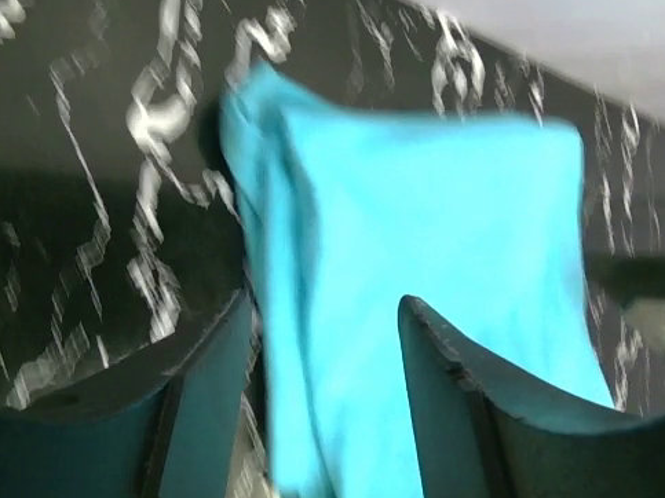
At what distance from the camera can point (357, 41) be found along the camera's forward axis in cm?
27.2

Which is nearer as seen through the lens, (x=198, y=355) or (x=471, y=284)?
(x=198, y=355)

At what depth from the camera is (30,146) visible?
18.6 cm

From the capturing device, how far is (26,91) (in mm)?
185

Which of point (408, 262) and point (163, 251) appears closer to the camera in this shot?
point (163, 251)

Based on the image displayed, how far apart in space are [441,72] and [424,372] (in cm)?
23.3

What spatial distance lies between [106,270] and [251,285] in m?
0.061

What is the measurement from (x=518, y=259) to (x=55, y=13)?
241 millimetres

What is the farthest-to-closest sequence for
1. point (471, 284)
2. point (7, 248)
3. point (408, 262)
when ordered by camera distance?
point (471, 284) > point (408, 262) > point (7, 248)

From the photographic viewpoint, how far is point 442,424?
0.331ft

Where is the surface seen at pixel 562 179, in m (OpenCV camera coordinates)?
(0.135, -0.041, 0.312)

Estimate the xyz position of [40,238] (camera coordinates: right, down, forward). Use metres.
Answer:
(-0.103, -0.004, 0.187)

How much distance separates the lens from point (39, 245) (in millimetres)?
187

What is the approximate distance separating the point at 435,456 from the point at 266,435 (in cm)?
14.6

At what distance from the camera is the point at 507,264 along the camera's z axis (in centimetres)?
28.6

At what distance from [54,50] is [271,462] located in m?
0.185

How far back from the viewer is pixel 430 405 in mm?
113

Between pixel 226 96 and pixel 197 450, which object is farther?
pixel 226 96

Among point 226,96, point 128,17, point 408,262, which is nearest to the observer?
point 128,17

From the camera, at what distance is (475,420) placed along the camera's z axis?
8.0cm

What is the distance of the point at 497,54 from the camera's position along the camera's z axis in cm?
33.9

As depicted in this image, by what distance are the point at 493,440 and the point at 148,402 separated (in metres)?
0.047

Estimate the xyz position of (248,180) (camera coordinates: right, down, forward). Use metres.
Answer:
(-0.035, -0.028, 0.221)
